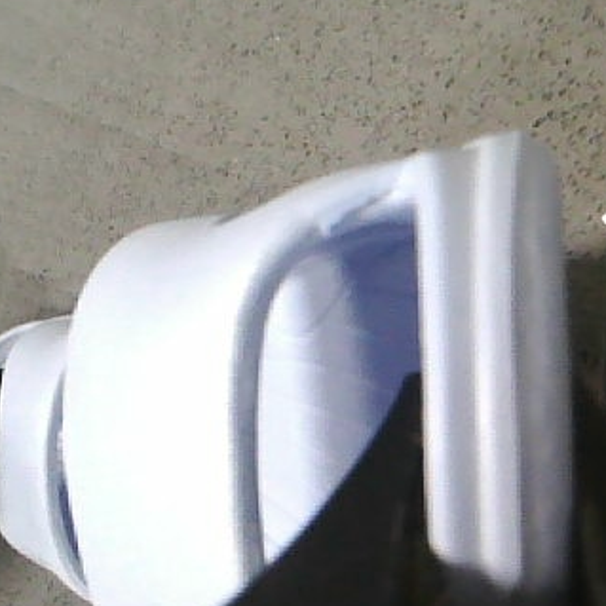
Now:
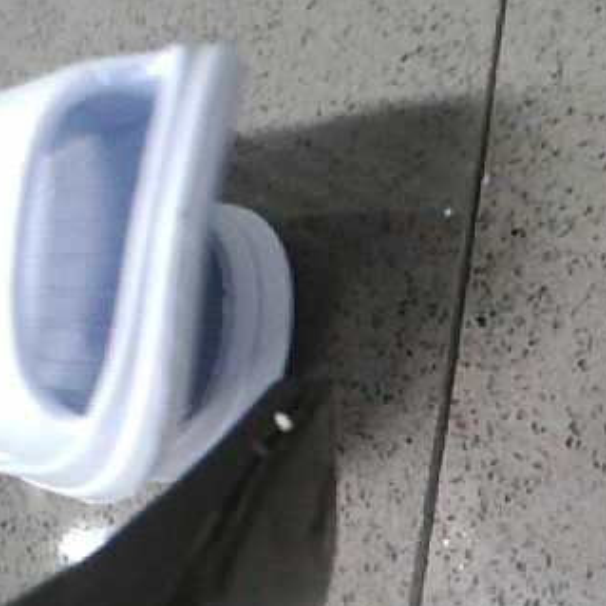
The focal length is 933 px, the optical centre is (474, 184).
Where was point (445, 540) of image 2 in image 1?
out of view
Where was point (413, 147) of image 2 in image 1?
hidden
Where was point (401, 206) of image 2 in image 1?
hidden
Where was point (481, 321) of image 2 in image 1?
out of view
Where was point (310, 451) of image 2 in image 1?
on the gripper
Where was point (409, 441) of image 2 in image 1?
hidden
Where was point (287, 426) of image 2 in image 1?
on the gripper
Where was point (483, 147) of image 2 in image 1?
out of view
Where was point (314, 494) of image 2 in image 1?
on the gripper
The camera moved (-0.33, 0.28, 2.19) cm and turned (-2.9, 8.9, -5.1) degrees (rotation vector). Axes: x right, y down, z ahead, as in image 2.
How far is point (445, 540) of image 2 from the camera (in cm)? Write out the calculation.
In image 1: out of view, so can't triangulate
Depth ≈ 22.2 cm
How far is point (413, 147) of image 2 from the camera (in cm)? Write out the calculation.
In image 1: hidden, so can't triangulate
Depth ≈ 27.1 cm
